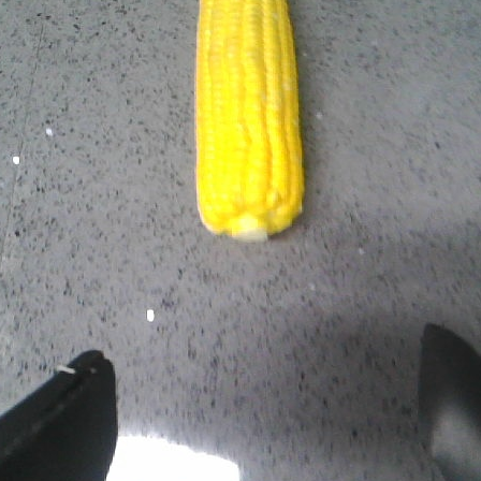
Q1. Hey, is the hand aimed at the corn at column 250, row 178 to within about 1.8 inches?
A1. yes

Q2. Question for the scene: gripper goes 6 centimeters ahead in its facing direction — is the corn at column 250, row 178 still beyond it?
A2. yes

